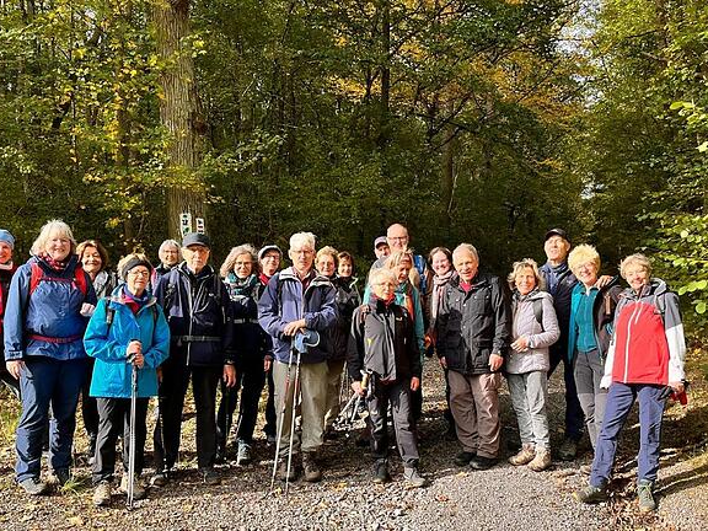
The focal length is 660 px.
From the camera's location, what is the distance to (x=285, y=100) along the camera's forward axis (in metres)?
14.7

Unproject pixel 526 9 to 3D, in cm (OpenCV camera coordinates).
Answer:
(406, -601, 1528)

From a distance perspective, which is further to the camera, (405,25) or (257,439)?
(405,25)

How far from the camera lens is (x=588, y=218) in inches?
744

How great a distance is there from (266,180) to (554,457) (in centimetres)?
948

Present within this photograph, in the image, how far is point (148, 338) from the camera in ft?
16.9

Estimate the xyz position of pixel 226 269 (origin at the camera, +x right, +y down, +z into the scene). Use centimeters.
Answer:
(-122, 4, 636)

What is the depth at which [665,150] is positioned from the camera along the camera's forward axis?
13.1m

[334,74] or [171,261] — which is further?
[334,74]

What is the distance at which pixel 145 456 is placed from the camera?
614cm

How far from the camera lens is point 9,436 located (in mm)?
7210

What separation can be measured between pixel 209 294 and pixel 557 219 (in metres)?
15.5

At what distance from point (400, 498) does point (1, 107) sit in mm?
7923

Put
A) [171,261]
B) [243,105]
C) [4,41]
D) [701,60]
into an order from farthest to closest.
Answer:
[243,105]
[701,60]
[4,41]
[171,261]

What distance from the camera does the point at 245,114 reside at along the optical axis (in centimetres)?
1428

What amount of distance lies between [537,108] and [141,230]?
11710 mm

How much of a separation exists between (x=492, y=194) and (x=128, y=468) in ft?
50.5

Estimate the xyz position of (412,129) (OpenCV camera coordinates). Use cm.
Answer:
(154, -357, 1722)

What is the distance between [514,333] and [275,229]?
857 centimetres

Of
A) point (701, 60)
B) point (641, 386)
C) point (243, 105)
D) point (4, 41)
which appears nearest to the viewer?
point (641, 386)

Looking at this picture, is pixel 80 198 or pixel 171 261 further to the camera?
pixel 80 198

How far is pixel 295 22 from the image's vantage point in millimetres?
14311

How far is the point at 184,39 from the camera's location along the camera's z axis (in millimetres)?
9114
